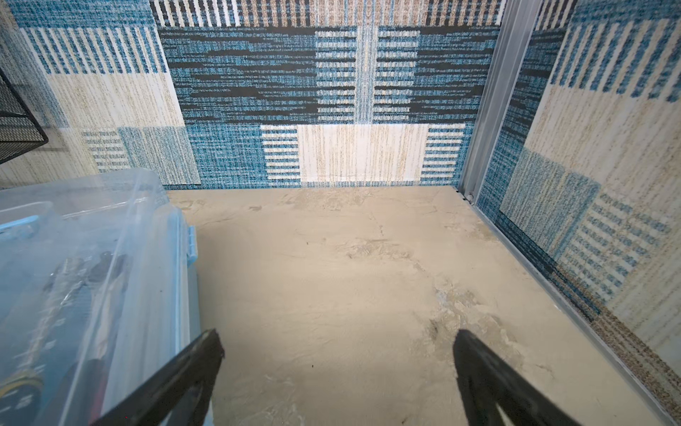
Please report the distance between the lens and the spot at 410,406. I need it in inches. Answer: 7.2
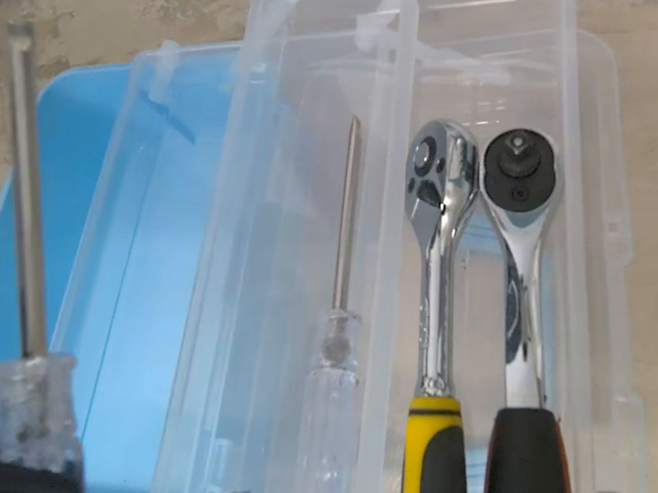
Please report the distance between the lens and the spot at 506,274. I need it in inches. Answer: 6.2
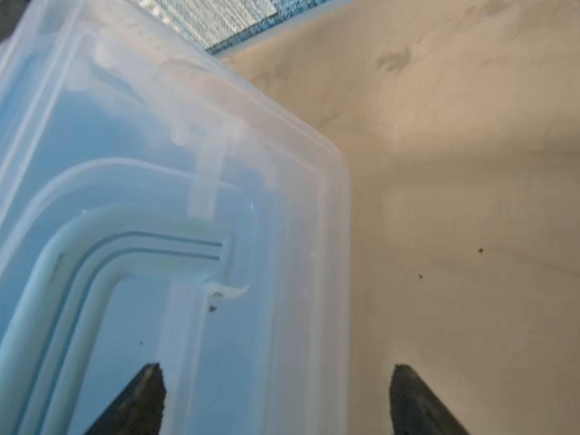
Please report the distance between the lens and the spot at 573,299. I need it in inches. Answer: 5.2
